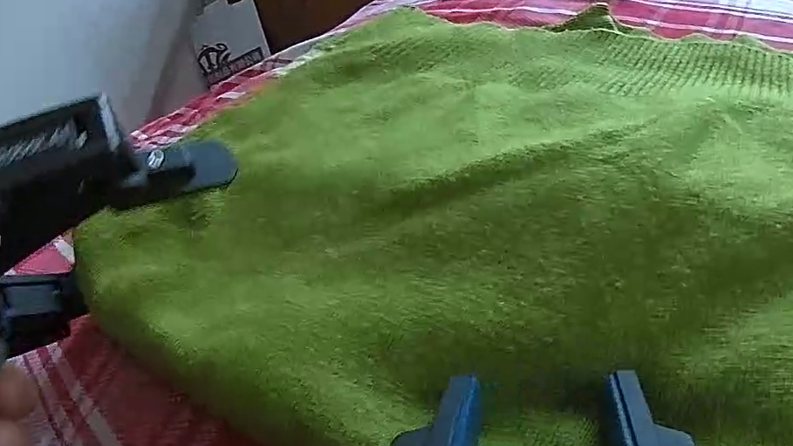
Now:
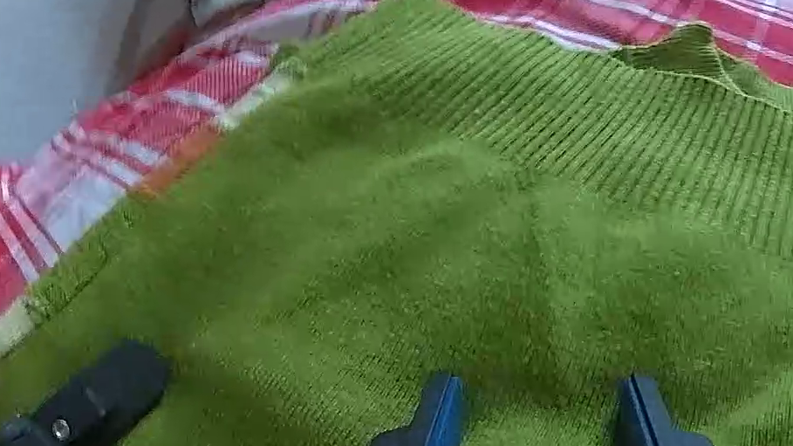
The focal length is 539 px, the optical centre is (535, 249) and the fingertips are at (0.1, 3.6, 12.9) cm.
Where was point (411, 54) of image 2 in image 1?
[401, 35]
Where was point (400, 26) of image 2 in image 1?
[394, 25]
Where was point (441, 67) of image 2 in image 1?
[421, 40]
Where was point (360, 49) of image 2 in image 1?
[367, 35]
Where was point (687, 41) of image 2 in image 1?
[591, 14]
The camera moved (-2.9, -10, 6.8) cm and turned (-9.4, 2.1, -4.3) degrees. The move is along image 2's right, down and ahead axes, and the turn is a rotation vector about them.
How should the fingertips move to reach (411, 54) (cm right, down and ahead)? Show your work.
Same point in image 1: (401, 35)
Lens distortion: too large to triangulate
Estimated depth ≈ 19.7 cm
Right of the camera ≈ -4.9 cm
Down from the camera ≈ -7.6 cm
From the fingertips = (right, down, depth) − fingertips = (-4.9, -7.6, 19.7) − (0.1, 3.6, 12.9) = (-5.0, -11.2, 6.8) cm
Is that point where the fingertips would close? no
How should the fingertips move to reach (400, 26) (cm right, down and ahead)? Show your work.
Same point in image 1: (394, 25)
Lens distortion: too large to triangulate
Estimated depth ≈ 21.0 cm
Right of the camera ≈ -5.7 cm
Down from the camera ≈ -9.5 cm
From the fingertips = (right, down, depth) − fingertips = (-5.7, -9.5, 21.0) − (0.1, 3.6, 12.9) = (-5.8, -13.1, 8.1) cm
Is that point where the fingertips would close? no
